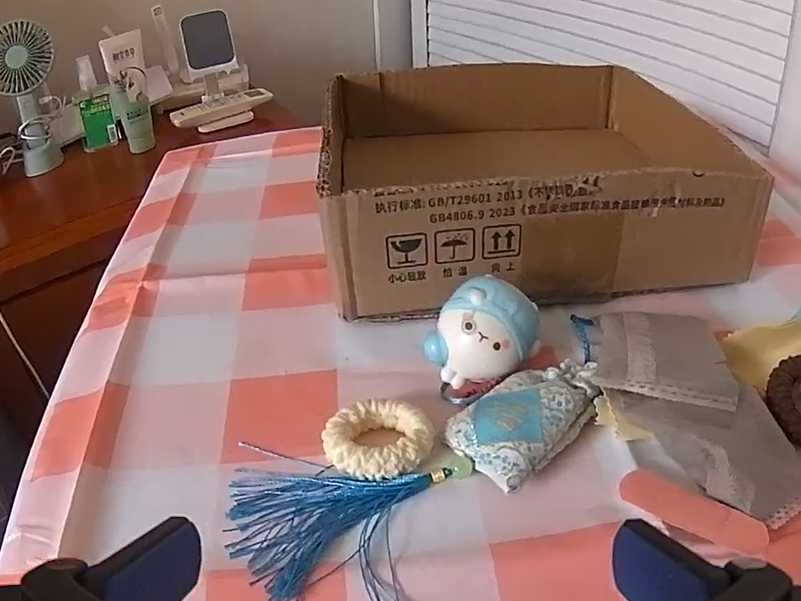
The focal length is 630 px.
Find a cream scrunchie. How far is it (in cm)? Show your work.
Pixel: (403, 457)
Opposite edges: (322, 439), (434, 439)
Size in pixels = 434 - 322 = 112 px
Real size ~ 4.8 cm
Depth = focal length * real size / size in pixels = 630 * 4.8 / 112 = 27.0 cm
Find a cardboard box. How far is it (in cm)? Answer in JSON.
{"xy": [568, 181], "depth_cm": 29.6}
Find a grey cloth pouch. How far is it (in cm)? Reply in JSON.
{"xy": [667, 357], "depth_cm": 26.7}
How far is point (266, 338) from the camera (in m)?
0.339
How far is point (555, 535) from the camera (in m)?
0.238
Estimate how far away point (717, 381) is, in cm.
25.8
